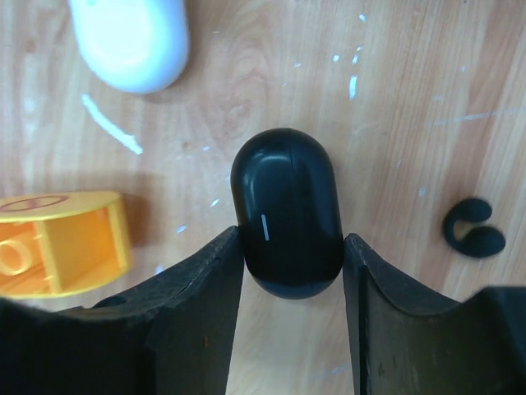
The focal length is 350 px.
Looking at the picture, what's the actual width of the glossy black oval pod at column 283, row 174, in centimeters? around 4 centimeters
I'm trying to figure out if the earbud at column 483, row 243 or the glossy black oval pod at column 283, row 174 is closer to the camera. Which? the glossy black oval pod
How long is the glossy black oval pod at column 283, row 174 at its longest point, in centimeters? around 6 centimeters
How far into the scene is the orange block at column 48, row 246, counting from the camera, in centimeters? around 12 centimeters
